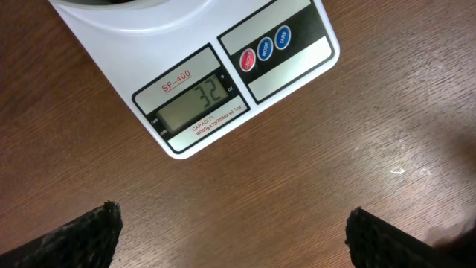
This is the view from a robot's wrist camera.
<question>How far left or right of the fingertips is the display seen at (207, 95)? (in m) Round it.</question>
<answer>Left by 0.02 m</answer>
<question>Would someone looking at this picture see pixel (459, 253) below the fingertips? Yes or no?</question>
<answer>Yes</answer>
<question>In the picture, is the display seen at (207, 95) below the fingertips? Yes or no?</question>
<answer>No</answer>
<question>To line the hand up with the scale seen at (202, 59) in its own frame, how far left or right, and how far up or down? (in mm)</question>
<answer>Left by 24 mm, up by 45 mm</answer>
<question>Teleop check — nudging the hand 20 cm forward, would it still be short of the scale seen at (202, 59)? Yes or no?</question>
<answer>No</answer>
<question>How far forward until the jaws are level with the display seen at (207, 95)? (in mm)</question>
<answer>100 mm</answer>
